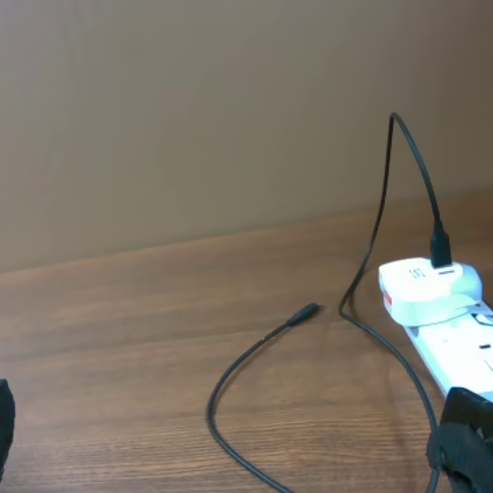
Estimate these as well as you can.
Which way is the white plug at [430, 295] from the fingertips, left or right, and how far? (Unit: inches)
To line the gripper up with the white plug at [430, 295], it needs to move 5.9 in right.

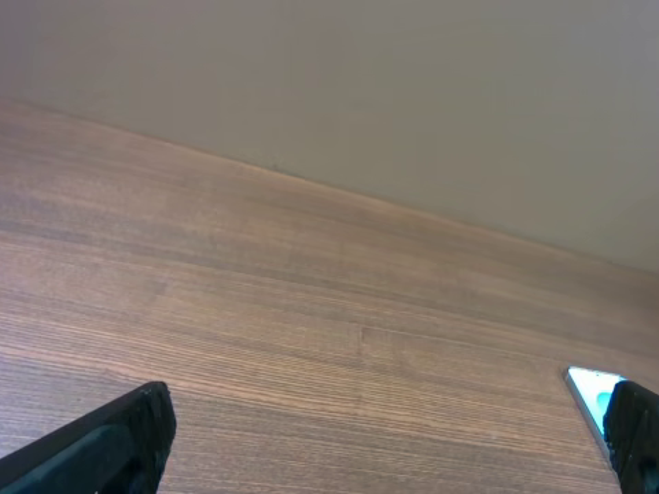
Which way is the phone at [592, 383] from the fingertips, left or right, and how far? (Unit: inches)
To line the gripper up with the phone at [592, 383], it needs to move 7.3 in right.

